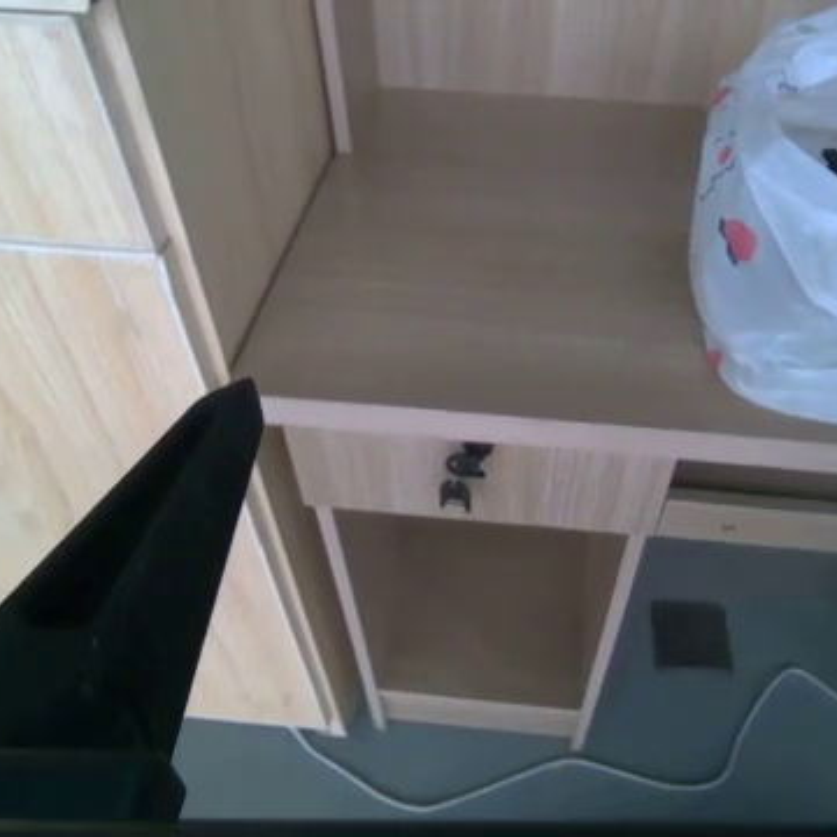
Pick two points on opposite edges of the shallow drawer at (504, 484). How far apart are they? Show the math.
Real span: about 28.3 cm
Endpoints: (295, 467), (664, 497)
Span in pixels = sqrt((664 - 295)^2 + (497 - 467)^2) = 370 px
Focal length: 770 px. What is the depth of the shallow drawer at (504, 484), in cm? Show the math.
Distance = focal length * real span / span in pixels = 770 * 28.3 / 370 = 58.9 cm
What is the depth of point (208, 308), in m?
0.489
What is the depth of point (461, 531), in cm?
108.8
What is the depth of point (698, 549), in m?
1.203
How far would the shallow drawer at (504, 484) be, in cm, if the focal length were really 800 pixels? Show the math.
Distance = focal length * real span / span in pixels = 800 * 28.3 / 370 = 61.2 cm
